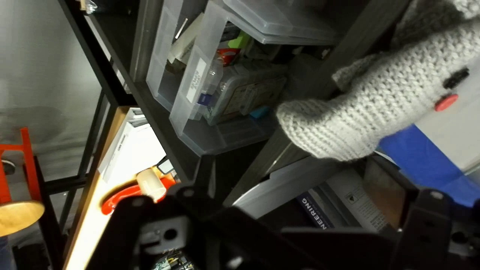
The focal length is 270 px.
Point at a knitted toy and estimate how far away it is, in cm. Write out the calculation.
Location: (390, 83)
Opposite edges: (373, 55), (421, 116)
Span in pixels = sqrt((421 - 373)^2 + (116 - 55)^2) = 78 px
Physical span ≈ 6.5 cm
Distance = focal length * physical span / span in pixels = 270 * 6.5 / 78 = 22.5 cm
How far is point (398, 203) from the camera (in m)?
0.129
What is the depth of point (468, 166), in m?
0.273
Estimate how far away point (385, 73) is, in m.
0.207
